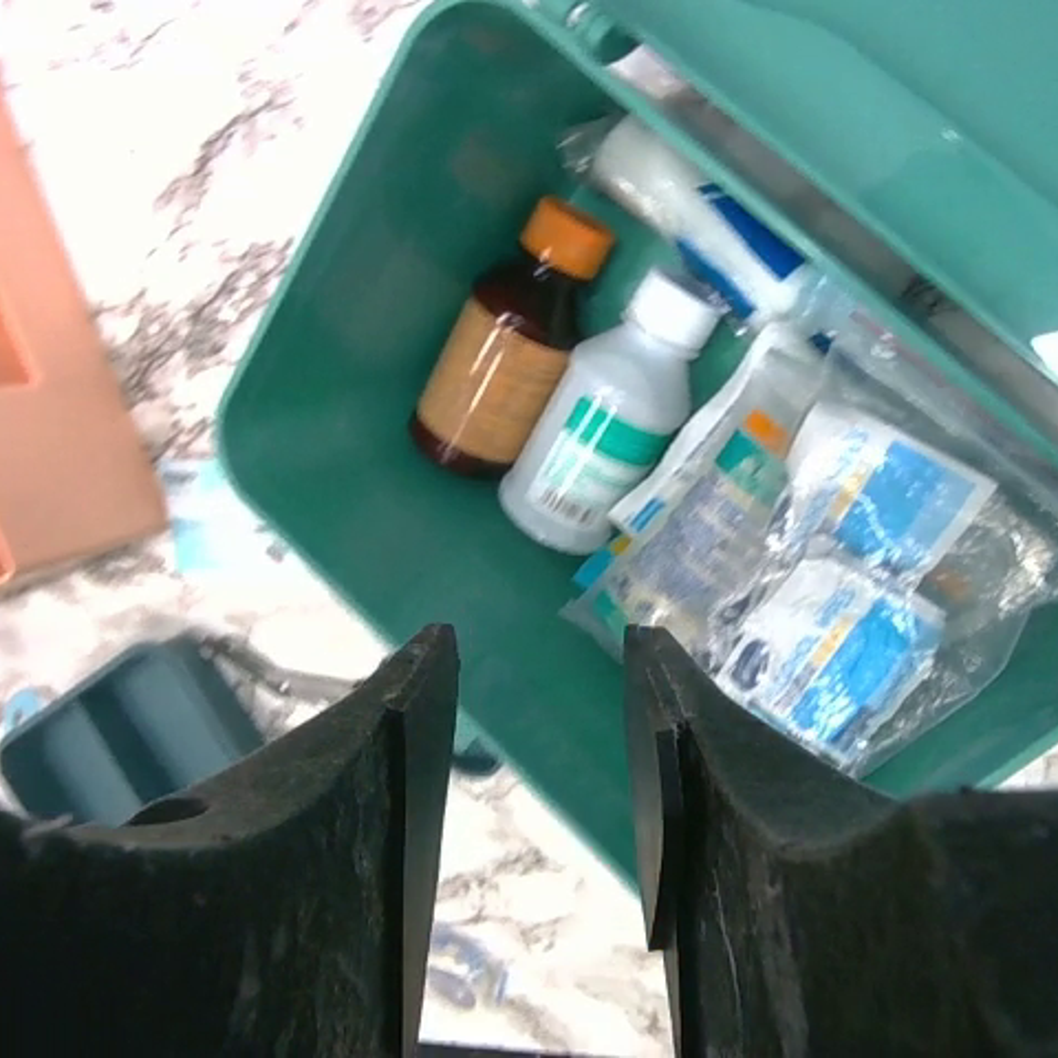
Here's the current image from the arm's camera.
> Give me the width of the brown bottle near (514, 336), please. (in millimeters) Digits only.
40
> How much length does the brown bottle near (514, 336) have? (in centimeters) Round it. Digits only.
10
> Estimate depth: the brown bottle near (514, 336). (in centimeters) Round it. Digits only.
30
